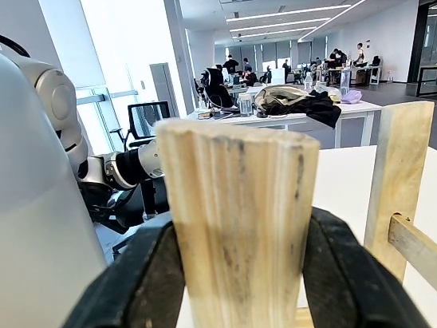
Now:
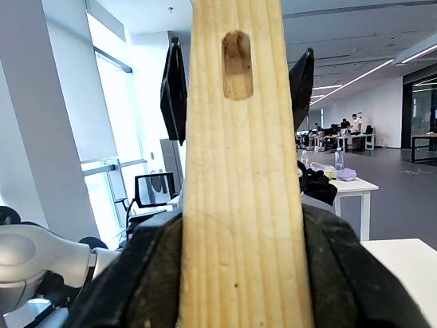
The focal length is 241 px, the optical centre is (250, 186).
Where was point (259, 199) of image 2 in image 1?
moved
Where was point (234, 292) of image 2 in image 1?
moved
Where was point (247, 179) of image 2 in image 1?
moved
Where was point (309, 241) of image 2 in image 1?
on the gripper
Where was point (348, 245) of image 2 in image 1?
on the gripper
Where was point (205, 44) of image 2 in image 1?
out of view
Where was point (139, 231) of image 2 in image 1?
on the gripper
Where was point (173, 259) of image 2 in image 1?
on the gripper
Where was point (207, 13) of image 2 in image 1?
out of view
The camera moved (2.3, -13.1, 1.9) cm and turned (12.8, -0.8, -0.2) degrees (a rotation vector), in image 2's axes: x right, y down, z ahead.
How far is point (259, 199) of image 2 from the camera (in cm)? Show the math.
Same point in image 1: it moved, so can't triangulate
Depth ≈ 8.3 cm
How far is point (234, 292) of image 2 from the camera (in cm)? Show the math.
Same point in image 1: it moved, so can't triangulate
Depth ≈ 7.3 cm
